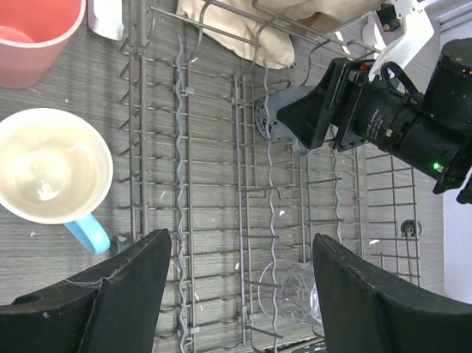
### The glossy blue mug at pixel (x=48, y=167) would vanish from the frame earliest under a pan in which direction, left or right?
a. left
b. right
b

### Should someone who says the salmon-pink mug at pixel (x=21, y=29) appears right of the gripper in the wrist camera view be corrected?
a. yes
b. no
a

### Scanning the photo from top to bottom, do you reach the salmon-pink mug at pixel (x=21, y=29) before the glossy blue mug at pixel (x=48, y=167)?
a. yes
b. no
a

